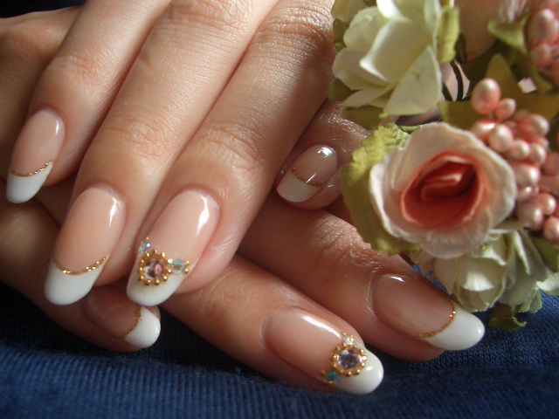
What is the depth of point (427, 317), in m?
0.110
